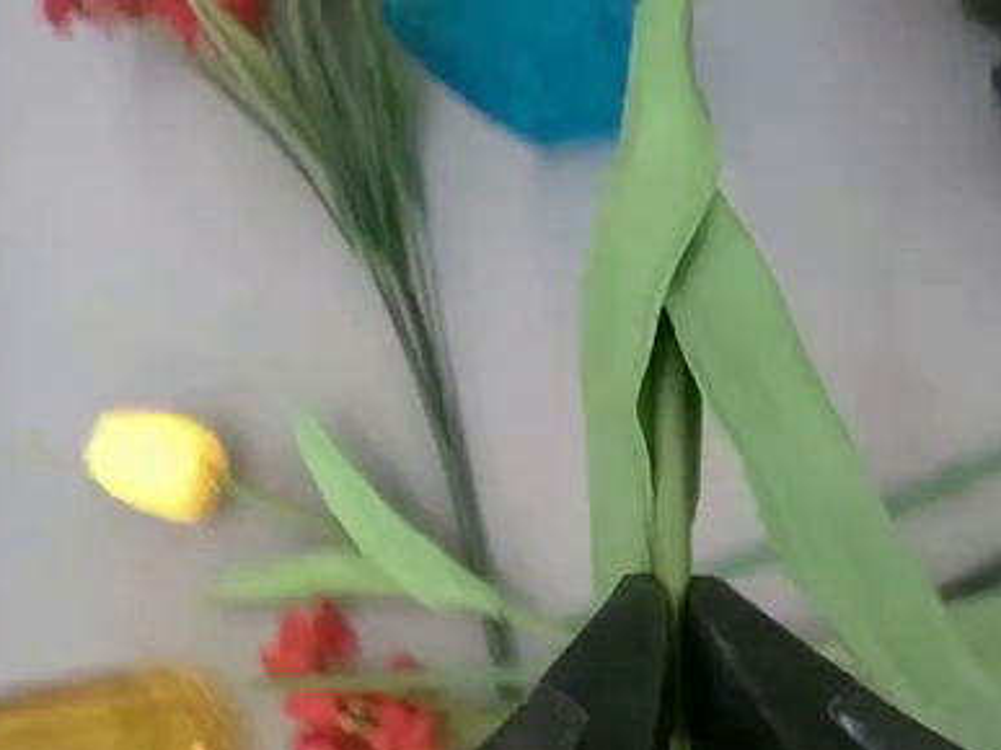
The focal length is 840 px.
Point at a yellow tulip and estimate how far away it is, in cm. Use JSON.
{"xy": [156, 456], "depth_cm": 29.1}
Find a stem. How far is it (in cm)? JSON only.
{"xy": [673, 440], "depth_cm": 10.8}
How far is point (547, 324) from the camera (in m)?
0.29
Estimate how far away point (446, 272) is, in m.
0.30
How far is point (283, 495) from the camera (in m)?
0.31
